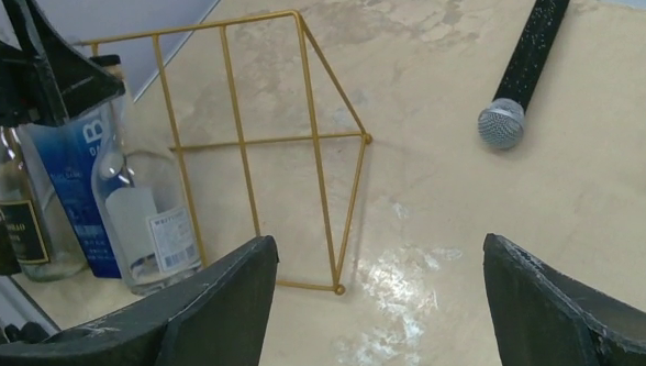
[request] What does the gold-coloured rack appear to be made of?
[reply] Metal wire
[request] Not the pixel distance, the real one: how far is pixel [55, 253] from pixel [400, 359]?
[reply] 43.4 centimetres or so.
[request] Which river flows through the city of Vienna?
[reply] The Danube
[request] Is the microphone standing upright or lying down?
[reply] Lying down
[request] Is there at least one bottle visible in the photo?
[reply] Yes, there is at least one bottle on the left side.
